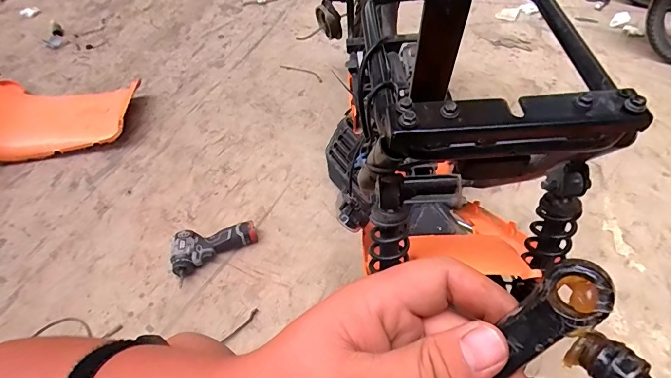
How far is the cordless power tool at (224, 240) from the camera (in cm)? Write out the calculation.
Edge pixels: (171, 268), (252, 221)
Real size across the view ≈ 23.0 cm
Size in pixels = √((252 - 171)² + (268 - 221)²) = 94 px
Focal length ≈ 390 px
Distance from the camera = focal length × real size / size in pixels = 390 × 23.0 / 94 = 95.4 cm
